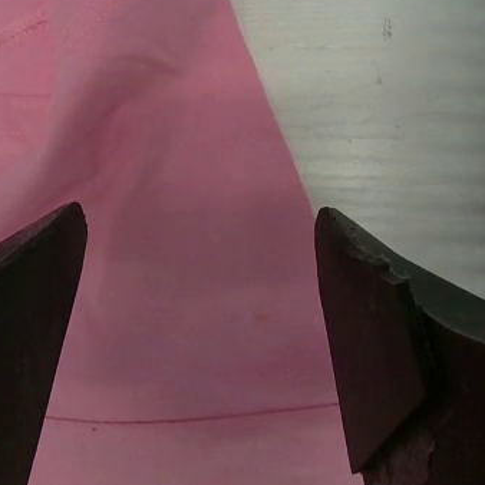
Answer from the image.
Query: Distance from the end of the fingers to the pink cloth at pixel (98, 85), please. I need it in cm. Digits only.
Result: 6.3
